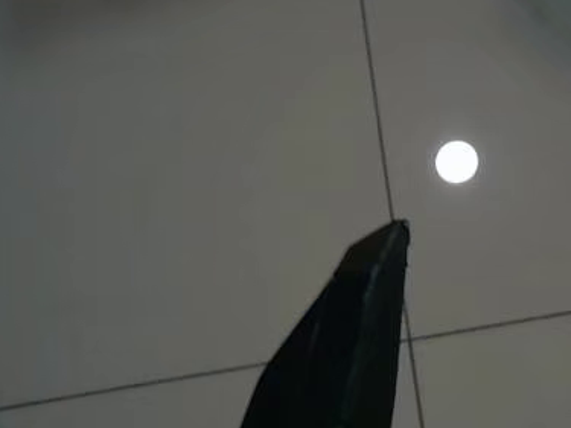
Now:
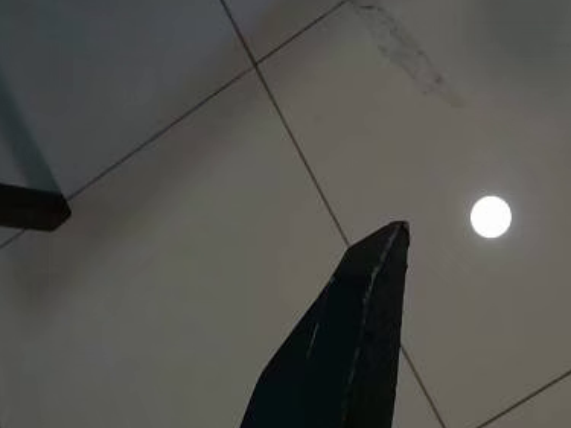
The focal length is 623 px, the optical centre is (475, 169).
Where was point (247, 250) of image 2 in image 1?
[268, 75]
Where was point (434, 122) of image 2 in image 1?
[509, 26]
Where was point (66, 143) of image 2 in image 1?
out of view
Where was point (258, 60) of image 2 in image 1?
out of view
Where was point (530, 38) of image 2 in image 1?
out of view
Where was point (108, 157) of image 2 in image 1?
out of view
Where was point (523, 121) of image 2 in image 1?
out of view
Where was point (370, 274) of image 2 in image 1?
on the gripper
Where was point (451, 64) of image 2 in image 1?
out of view
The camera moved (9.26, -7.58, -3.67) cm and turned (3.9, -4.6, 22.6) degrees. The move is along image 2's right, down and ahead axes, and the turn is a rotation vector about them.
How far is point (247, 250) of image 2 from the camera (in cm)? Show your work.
Match in image 1: (268, 75)
Lens distortion: small
Without the rotation = (268, 75) rotated by (-3.9, 4.6, -22.6) degrees = (310, 193)
Shift in x = 310 - 247 = 63 px
Pixels from centre = 310 - 475 = -165 px
Depth = (focal length · move right - pixels from centre · move ahead) / shift = (623 · 9.26 - (-165) · (-3.67)) / 63 = (5768.98 - 605.55) / 63 = 5163.43 / 63 = 82.0 cm
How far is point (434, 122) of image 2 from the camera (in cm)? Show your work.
Match in image 1: (509, 26)
Lens distortion: small
Without the rotation = (509, 26) rotated by (-3.9, 4.6, -22.6) degrees = (508, 57)
Shift in x = 508 - 434 = 74 px
Pixels from centre = 508 - 475 = 33 px
Depth = (focal length · move right - pixels from centre · move ahead) / shift = (623 · 9.26 - 33 · (-3.67)) / 74 = (5768.98 - (-121.11)) / 74 = 5890.09 / 74 = 79.6 cm
